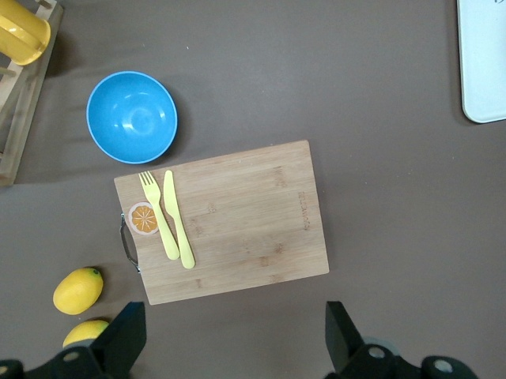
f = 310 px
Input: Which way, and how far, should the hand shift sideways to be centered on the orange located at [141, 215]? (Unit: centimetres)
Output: For the orange located at [141, 215]: 18.4 centimetres left.
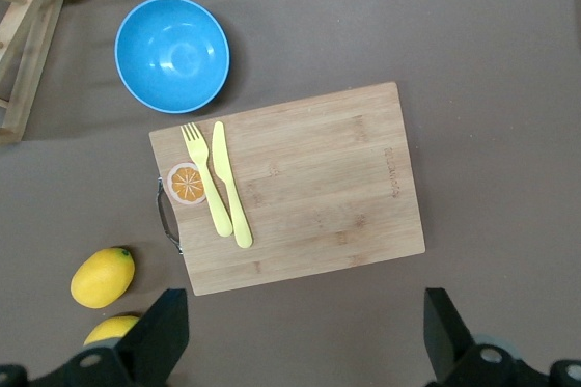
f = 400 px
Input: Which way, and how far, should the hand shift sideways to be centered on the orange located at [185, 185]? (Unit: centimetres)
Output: For the orange located at [185, 185]: 18.5 centimetres left.
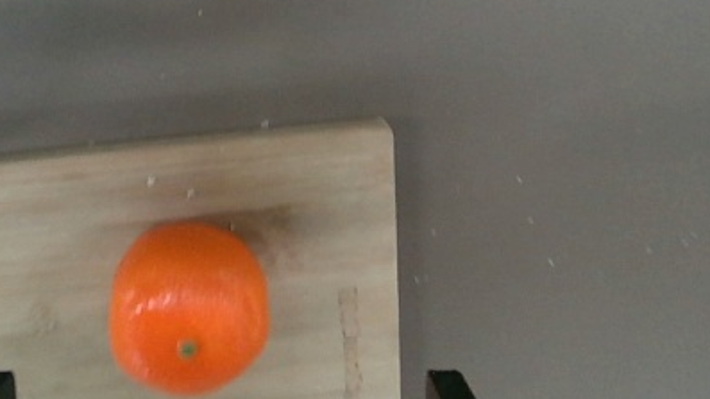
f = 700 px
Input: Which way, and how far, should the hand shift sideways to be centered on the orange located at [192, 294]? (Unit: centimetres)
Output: For the orange located at [192, 294]: 2.1 centimetres left.
